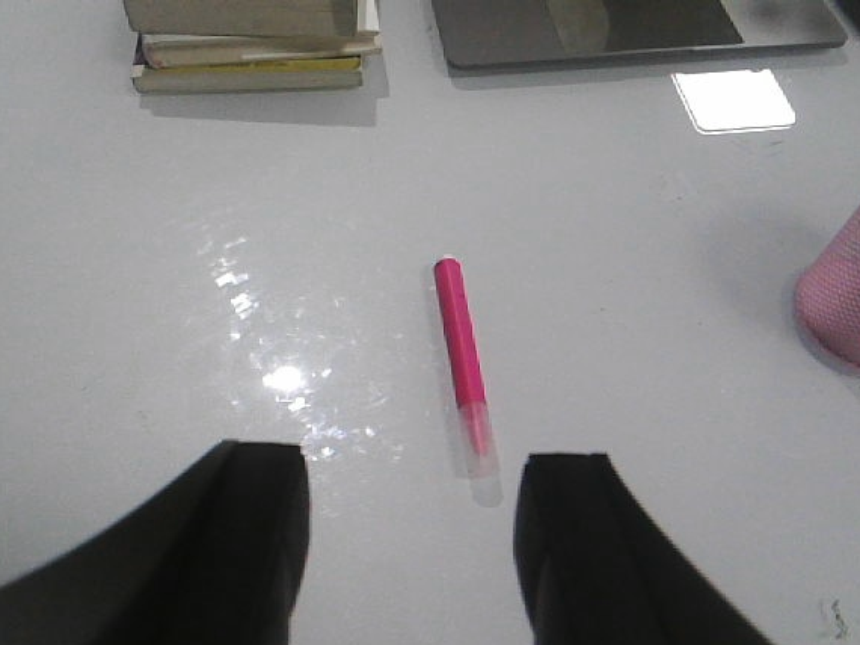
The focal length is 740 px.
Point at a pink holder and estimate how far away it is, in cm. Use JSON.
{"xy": [850, 293], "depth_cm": 38.7}
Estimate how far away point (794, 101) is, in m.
0.529
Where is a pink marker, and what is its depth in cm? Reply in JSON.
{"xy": [457, 325], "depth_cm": 39.9}
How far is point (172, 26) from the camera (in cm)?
48.1
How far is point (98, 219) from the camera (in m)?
0.448
